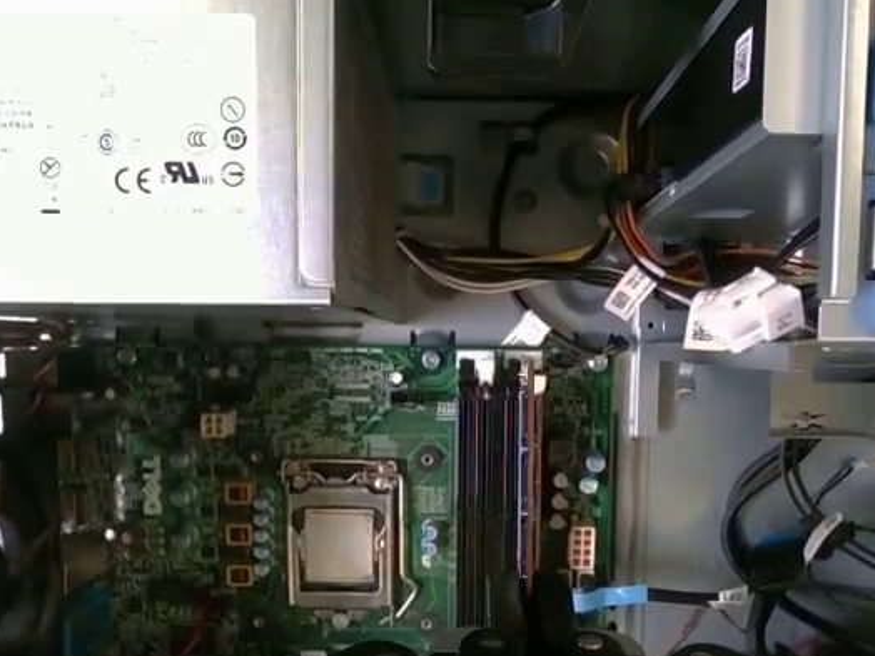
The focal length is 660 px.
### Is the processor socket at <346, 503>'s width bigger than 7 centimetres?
no

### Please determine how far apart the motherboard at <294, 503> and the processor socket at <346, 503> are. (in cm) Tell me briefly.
The motherboard at <294, 503> and the processor socket at <346, 503> are 2.2 centimetres apart.

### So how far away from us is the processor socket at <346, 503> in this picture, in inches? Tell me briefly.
The distance between the lens and the processor socket at <346, 503> is 11.3 inches.

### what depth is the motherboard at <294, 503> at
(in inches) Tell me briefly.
Looking through the camera, the motherboard at <294, 503> is about 11.2 inches away.

